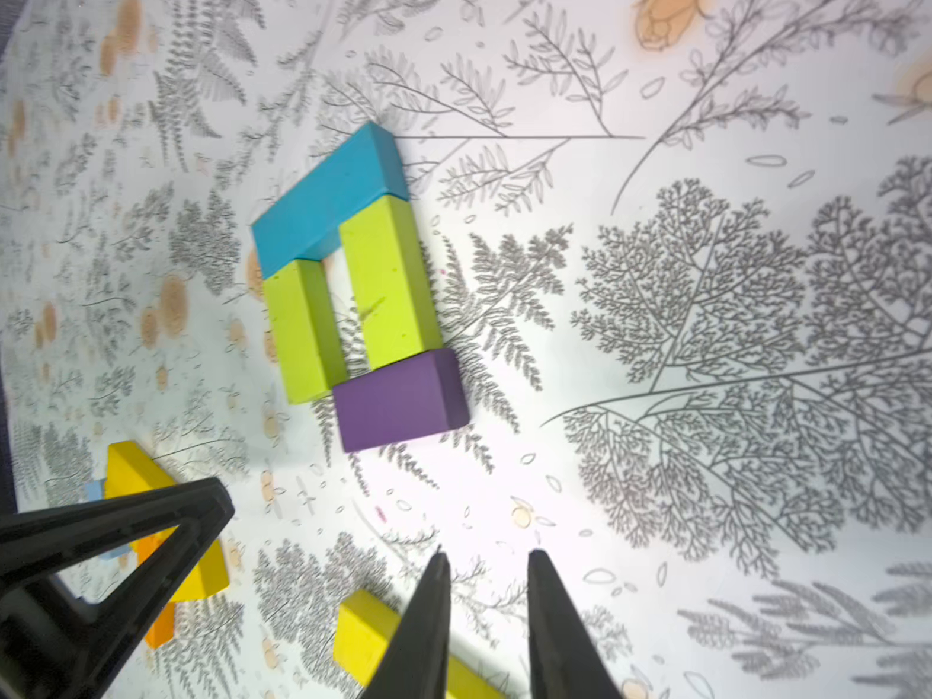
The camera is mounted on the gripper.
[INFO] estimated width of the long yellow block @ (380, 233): 32 mm
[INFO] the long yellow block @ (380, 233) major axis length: 59 mm
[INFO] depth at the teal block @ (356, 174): 162 mm
